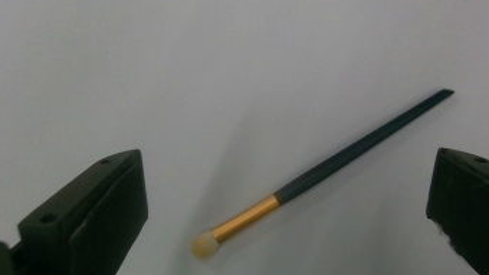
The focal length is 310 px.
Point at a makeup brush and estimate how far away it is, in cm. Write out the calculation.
Location: (206, 242)
Edge pixels: (192, 253), (411, 121)
Size in the image = sqrt((411 - 192)^2 + (253 - 121)^2) = 256 px
Actual size ≈ 13.1 cm
Depth = focal length * actual size / size in the image = 310 * 13.1 / 256 = 15.9 cm
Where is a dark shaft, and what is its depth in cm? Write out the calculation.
Location: (340, 159)
Edge pixels: (278, 198), (450, 91)
Size in the image = sqrt((450 - 278)^2 + (198 - 91)^2) = 203 px
Actual size ≈ 10.7 cm
Depth = focal length * actual size / size in the image = 310 * 10.7 / 203 = 16.3 cm
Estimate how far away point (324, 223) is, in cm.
15.8
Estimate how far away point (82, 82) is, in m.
0.171
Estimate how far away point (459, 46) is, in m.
0.168
